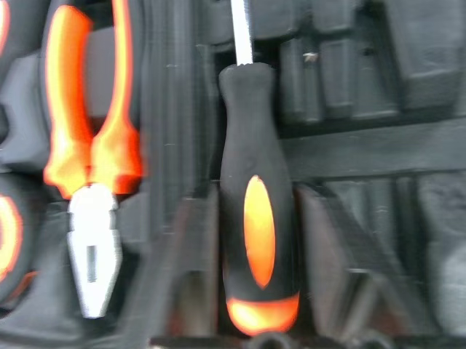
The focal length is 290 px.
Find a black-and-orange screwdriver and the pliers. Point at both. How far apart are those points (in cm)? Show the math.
Black-and-orange screwdriver: pixel (258, 225), depth ≈ 7.9 cm
Pliers: pixel (90, 156), depth ≈ 11.7 cm
Difference across the image ≈ 6.9 cm
Depth difference = 11.7 - 7.9 = 3.8 cm
Total distance = √(difference across the image² + depth difference²) = √(6.9² + 3.8²) = 7.9 cm
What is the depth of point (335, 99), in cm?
9.7
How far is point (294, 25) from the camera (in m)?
0.100
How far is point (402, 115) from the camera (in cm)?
9.4
